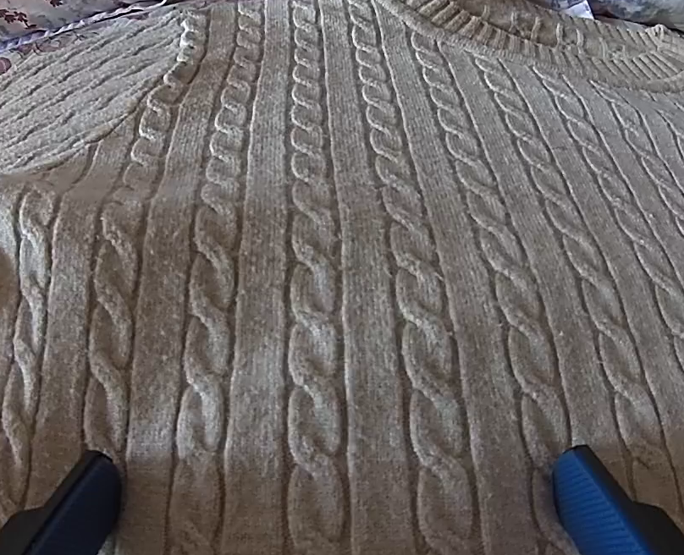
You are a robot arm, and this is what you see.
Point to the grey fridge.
grey fridge not found
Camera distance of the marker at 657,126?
not visible
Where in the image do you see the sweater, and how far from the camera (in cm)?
343,286, 16.4 centimeters
